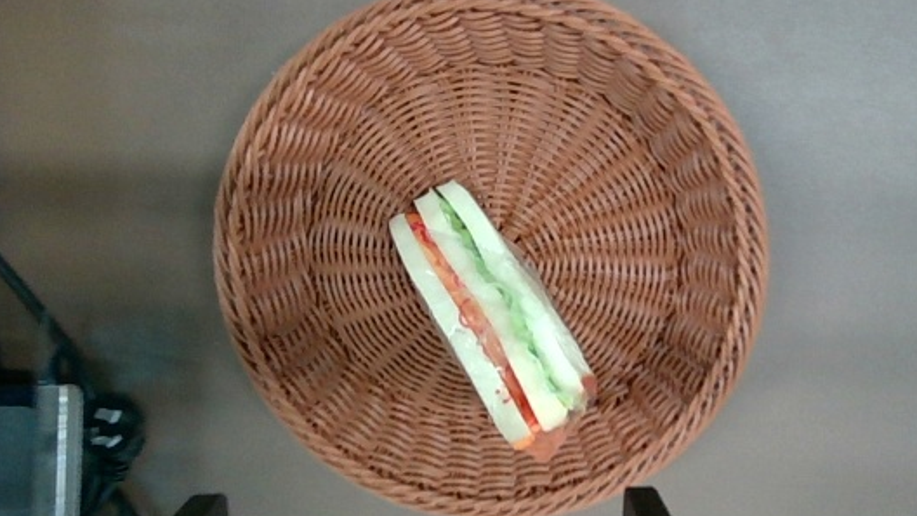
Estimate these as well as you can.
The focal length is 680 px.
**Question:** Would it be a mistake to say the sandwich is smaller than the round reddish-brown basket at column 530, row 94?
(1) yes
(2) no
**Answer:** (2)

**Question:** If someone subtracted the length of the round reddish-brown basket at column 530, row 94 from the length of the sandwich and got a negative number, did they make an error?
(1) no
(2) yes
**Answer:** (1)

